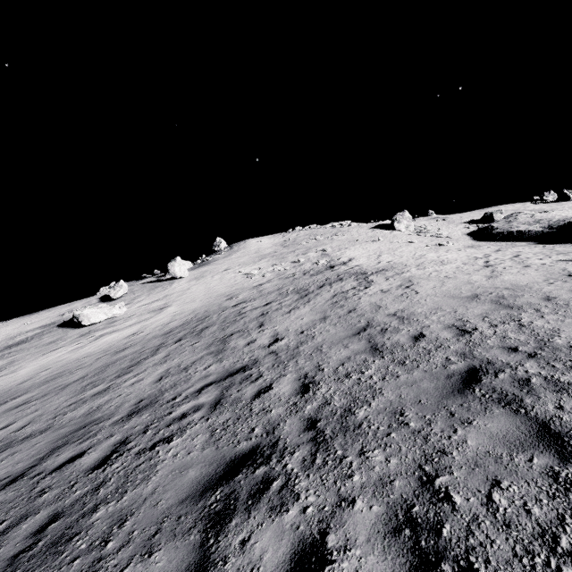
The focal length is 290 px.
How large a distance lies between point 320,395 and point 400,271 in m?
13.9

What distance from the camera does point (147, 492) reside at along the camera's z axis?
167 inches

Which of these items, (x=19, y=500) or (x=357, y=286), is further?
(x=357, y=286)

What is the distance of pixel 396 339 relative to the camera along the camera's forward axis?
7.54 metres

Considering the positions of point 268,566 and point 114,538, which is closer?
point 268,566

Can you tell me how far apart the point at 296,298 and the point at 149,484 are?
12103 millimetres

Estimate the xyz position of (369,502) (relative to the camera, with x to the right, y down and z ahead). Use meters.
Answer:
(0.88, 2.29, 3.02)

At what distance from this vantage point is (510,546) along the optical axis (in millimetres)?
2266

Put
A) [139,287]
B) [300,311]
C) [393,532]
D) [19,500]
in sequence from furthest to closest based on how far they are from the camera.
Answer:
[139,287], [300,311], [19,500], [393,532]

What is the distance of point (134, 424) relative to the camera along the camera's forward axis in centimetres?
677

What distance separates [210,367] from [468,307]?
8.26 m

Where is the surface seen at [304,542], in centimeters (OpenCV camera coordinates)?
(18, 249, 277)

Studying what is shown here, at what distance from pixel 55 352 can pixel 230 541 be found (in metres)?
20.3

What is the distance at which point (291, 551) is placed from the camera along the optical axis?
2.72m

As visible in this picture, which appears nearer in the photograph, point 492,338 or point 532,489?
point 532,489

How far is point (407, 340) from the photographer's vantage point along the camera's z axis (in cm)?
730

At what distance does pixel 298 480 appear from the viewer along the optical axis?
363cm

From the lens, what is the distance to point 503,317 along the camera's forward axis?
727cm

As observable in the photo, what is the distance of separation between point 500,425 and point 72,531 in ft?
19.0

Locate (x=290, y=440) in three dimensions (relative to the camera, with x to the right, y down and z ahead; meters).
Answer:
(0.06, 2.45, 4.55)

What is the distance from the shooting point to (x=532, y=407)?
3768 millimetres

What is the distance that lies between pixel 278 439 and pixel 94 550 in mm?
2581

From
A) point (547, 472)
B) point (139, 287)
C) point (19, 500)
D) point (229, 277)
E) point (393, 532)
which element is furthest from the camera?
point (139, 287)
